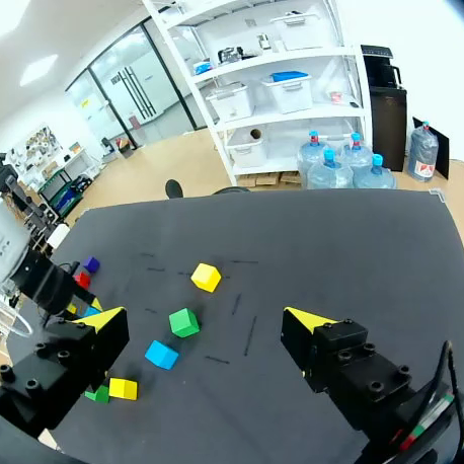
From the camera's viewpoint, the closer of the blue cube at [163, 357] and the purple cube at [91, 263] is the blue cube.
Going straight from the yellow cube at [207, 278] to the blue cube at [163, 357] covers 13.2 cm.
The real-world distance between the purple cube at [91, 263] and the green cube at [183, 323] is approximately 33.7 cm.
